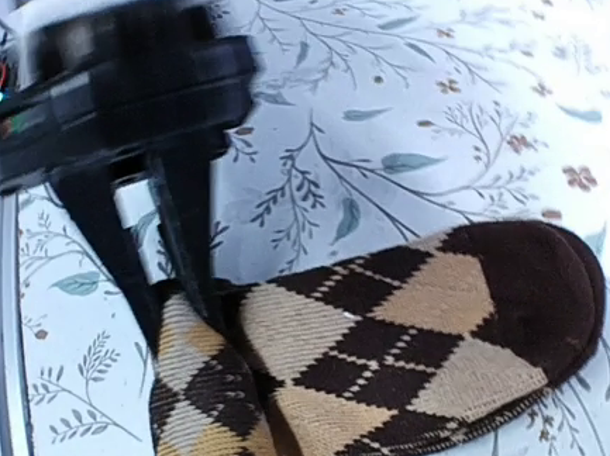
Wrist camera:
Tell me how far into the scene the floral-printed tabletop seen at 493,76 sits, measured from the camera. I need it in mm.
257

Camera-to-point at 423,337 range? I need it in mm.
156

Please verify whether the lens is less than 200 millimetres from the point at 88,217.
Yep.

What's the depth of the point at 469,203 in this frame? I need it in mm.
205

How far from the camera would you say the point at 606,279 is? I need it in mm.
168

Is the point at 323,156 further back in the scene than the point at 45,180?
Yep.

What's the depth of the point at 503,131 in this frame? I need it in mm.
228

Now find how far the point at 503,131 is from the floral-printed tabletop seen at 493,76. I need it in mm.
49

